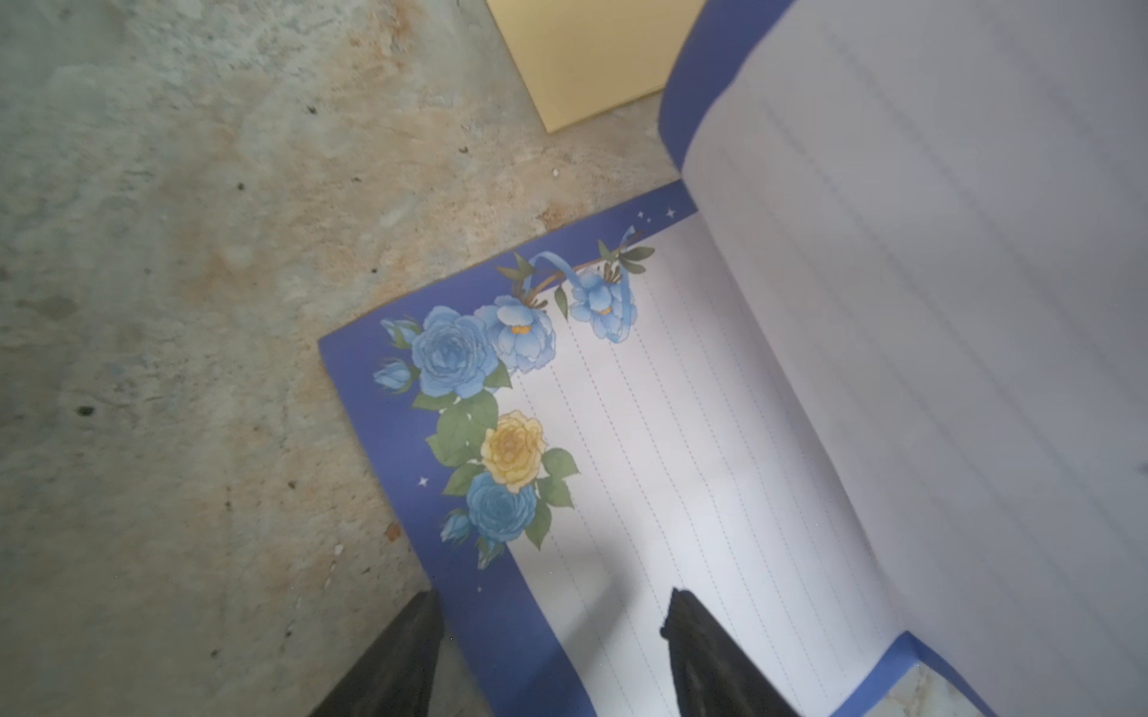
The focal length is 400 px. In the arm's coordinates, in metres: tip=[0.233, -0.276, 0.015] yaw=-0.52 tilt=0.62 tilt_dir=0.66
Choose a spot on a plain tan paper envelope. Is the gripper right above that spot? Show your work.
Plain tan paper envelope: at (592, 51)
Where the gripper would land: (539, 593)
Gap right in the image ≈ 0.015 m
Gap up in the image ≈ 0.145 m
Image right, in the arm's axes = (cos(yaw), sin(yaw)) = (cos(-0.52), sin(-0.52)) = (0.868, -0.497)
Image up, in the arm's axes = (-sin(yaw), cos(yaw)) = (0.497, 0.868)
Move = gap right × image right + gap up × image up = 0.015 × (0.868, -0.497) + 0.145 × (0.497, 0.868) = (0.085, 0.118) m
Target = tip + move = (0.233, -0.276) + (0.085, 0.118) = (0.318, -0.158) m
Length of the move = √(0.085² + 0.118²) = 0.145 m
Lined up (within 0.02 m)? 0.145 ≥ 0.02, so no
